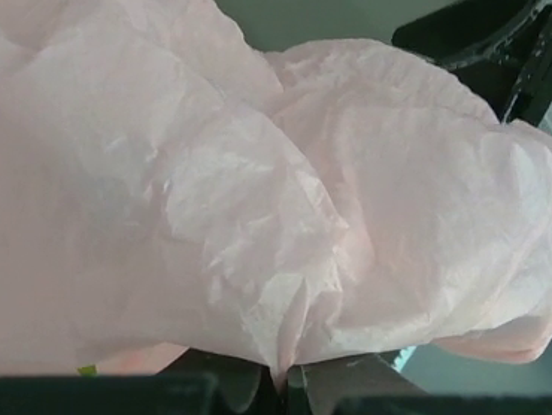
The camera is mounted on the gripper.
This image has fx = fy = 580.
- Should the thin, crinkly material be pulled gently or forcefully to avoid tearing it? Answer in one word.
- Gently
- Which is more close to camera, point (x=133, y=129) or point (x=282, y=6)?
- Point (x=133, y=129), it seems.
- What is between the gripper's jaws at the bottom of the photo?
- A pinched fold of thin, pale pink, crinkly material is between the jaws.
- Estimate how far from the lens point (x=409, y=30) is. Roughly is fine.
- Roughly 41 centimetres from the viewpoint.
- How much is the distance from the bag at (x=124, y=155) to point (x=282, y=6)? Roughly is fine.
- Best guess: 45 centimetres.
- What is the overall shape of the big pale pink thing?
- Irregular, puffy and crumpled
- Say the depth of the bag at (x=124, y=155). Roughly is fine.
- It's about 11 centimetres away.
